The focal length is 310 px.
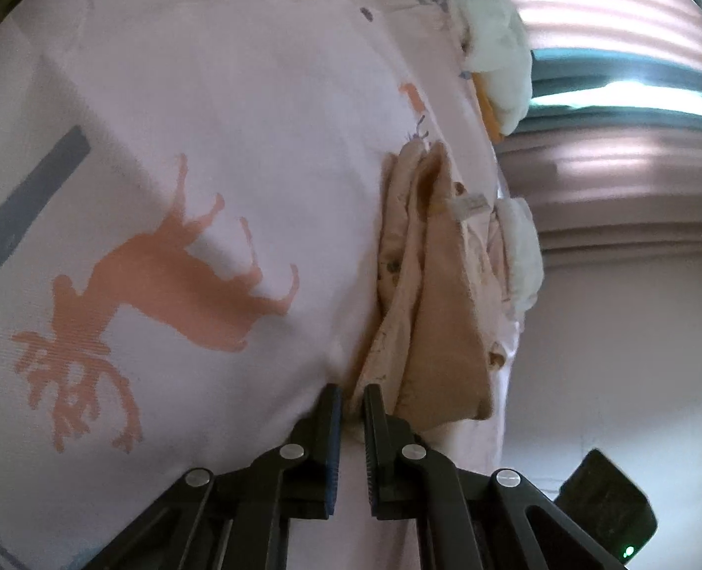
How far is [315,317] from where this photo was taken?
111mm

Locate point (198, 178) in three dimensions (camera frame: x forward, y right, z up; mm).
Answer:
(72, -40, 29)

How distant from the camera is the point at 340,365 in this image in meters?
0.120

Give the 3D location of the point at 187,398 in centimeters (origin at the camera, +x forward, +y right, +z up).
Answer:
(6.2, -3.9, -2.6)

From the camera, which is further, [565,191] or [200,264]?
[565,191]

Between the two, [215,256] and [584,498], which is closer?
[215,256]

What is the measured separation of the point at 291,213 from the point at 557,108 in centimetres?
141.2

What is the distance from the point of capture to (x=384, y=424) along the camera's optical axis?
93 millimetres

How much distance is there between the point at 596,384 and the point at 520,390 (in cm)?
38.9

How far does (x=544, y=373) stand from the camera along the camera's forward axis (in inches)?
47.78

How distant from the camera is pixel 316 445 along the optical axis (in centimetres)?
8.0

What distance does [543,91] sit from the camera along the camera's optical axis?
0.902 meters

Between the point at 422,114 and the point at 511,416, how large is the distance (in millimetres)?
1328

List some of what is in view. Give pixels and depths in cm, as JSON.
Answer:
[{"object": "bedspread", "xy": [167, 138], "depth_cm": 6.3}]

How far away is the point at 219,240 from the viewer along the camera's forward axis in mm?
77

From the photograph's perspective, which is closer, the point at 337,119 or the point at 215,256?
the point at 215,256

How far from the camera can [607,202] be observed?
3.810ft

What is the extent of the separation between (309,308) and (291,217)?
3.3 cm
